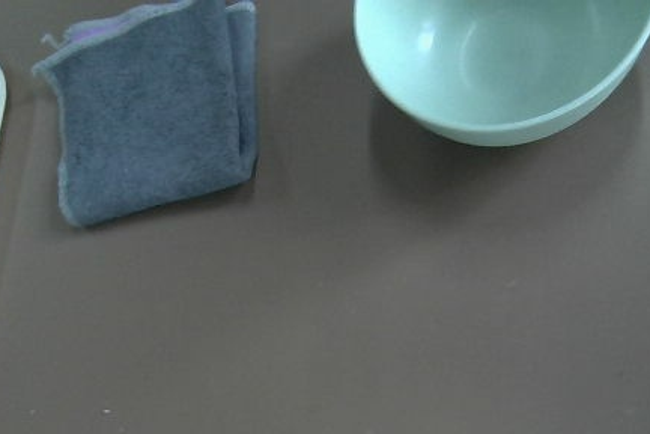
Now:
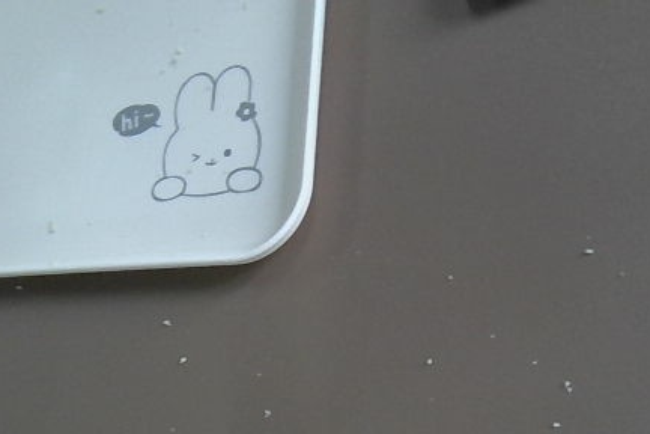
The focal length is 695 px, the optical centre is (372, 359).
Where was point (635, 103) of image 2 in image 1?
[145, 316]
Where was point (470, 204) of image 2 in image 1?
[48, 363]
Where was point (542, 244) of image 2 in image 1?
[81, 400]
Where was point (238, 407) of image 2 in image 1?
out of view
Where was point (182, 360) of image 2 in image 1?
out of view
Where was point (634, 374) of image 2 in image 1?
out of view
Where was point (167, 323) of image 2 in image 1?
out of view
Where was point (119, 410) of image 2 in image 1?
out of view
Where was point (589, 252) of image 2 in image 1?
[104, 411]
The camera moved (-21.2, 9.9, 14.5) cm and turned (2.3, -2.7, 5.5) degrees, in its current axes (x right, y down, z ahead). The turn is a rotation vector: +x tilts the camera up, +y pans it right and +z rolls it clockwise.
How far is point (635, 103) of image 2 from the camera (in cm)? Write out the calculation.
In image 1: (145, 316)
Lens distortion: small
With the camera's turn undone = (145, 316) rotated by (-2.3, 2.7, -5.5) degrees = (179, 364)
Parallax in x = 179 - 635 = -456 px
Pixels from centre = 179 - 372 = -193 px
Depth = (focal length * move right - pixels from centre * move ahead) / parallax = (695 * (-21.2) - (-193) * 14.5) / (-456) = (-14734 - (-2798.5)) / (-456) = -11935.5 / (-456) = 26.2 cm
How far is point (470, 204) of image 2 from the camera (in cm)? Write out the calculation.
In image 1: (48, 363)
Lens distortion: small
With the camera's turn undone = (48, 363) rotated by (-2.3, 2.7, -5.5) degrees = (90, 419)
Parallax in x = 90 - 470 = -380 px
Pixels from centre = 90 - 372 = -282 px
Depth = (focal length * move right - pixels from centre * move ahead) / parallax = (695 * (-21.2) - (-282) * 14.5) / (-380) = (-14734 - (-4089)) / (-380) = -10645 / (-380) = 28.0 cm
